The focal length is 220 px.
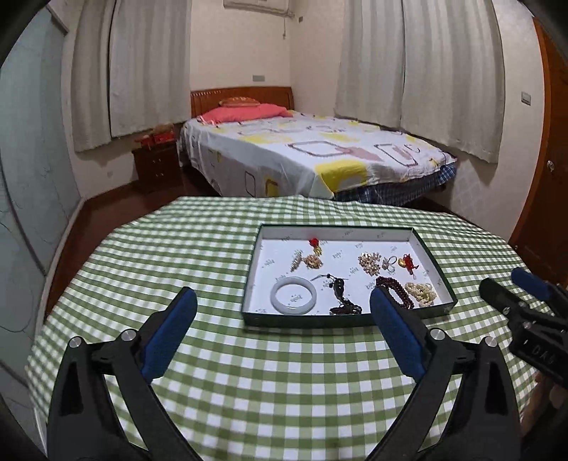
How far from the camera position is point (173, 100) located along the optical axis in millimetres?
1778

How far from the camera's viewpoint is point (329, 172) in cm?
62.9

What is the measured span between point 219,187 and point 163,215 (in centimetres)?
84.9

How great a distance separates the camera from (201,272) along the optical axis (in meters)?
0.362

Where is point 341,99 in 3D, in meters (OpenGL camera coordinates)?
(0.585, 1.331, -1.906)

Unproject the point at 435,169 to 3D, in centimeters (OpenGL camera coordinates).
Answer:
(93.4, 36.7, -108.6)

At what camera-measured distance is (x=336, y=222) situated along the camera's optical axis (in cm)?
48.2

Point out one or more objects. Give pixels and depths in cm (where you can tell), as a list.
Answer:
- white bangle (293, 295)
- dark nightstand (156, 166): 178.2 cm
- wooden door (553, 177)
- bed (302, 156): 71.3 cm
- green-and-white checked cloth (178, 248): 41.5 cm
- dark red bead bracelet (394, 288)

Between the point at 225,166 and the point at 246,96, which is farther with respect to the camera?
the point at 246,96

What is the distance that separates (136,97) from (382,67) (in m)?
2.336

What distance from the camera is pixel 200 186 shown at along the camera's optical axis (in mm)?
1938

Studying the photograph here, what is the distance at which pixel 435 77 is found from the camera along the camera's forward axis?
1043 mm

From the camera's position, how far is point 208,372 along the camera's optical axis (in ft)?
0.703

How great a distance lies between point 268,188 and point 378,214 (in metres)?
0.427

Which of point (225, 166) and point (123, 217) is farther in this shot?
point (123, 217)

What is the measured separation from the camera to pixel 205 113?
2.073 meters

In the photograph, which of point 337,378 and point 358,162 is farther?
point 358,162

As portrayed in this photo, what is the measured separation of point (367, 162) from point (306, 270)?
1.750 ft
